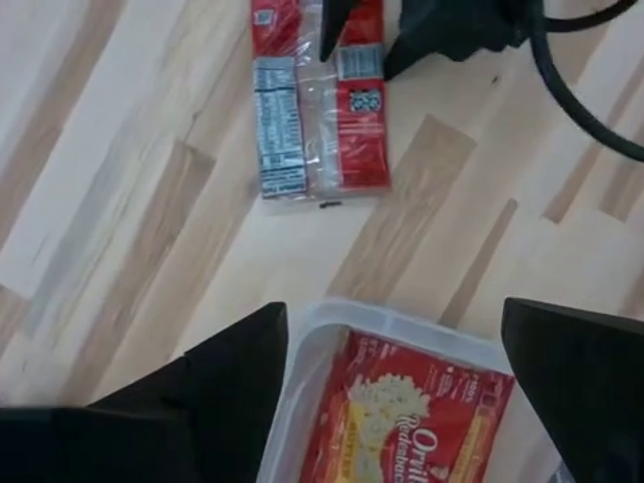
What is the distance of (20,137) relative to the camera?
1.308ft

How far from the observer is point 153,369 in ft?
1.260

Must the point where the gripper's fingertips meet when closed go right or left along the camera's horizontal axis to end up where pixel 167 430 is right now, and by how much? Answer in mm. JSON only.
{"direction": "left", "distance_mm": 38}

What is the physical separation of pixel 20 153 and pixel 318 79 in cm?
27.1

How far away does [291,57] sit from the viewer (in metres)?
0.358

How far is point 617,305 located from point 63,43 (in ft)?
1.748

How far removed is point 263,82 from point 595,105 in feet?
0.908

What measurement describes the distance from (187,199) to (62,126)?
12.9 centimetres

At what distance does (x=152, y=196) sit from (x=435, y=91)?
26.1 centimetres

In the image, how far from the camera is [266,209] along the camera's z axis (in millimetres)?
379

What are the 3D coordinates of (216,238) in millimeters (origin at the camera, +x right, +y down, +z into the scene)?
(-90, -3, 382)

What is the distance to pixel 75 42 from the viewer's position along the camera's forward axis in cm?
39.6

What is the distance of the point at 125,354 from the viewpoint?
0.387 meters

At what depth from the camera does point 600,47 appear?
0.345 meters

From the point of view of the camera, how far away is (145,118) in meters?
0.389

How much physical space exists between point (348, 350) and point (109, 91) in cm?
30.4

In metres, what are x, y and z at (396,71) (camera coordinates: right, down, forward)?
(0.059, -0.134, 0.341)

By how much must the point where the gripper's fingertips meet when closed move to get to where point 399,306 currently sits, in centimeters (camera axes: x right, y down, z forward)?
(4.8, 3.6, 25.9)

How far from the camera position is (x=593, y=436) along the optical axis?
0.069m

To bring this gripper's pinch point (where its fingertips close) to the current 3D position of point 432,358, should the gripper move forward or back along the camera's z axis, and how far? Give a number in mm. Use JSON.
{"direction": "forward", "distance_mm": 214}

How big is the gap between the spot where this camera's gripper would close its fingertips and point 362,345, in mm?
243

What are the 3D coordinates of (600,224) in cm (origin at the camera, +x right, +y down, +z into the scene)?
(23.9, -1.4, 35.5)
